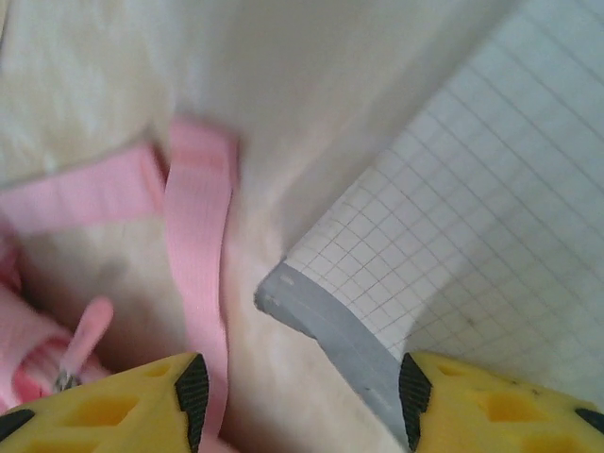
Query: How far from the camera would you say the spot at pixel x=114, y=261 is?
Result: The camera is 175 mm from the spot at pixel x=114, y=261.
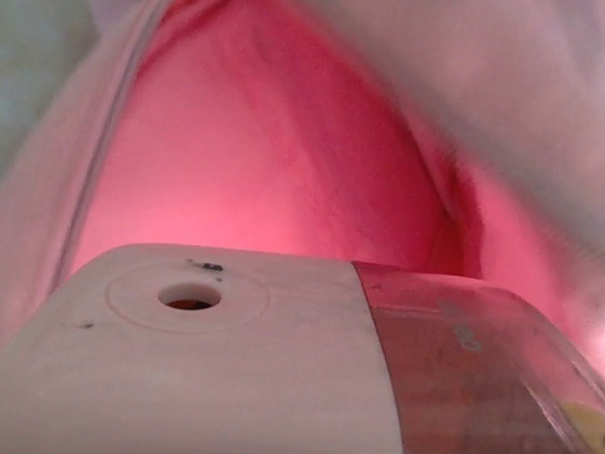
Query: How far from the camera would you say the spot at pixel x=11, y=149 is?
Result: The camera is 258 mm from the spot at pixel x=11, y=149.
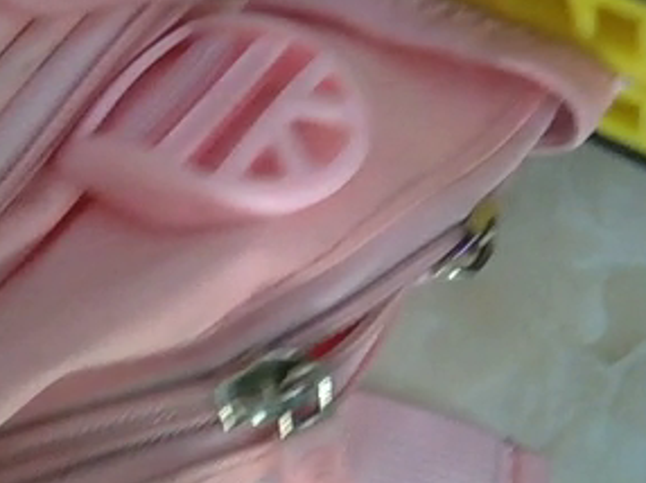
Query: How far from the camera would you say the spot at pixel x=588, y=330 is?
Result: The camera is 256 mm from the spot at pixel x=588, y=330.
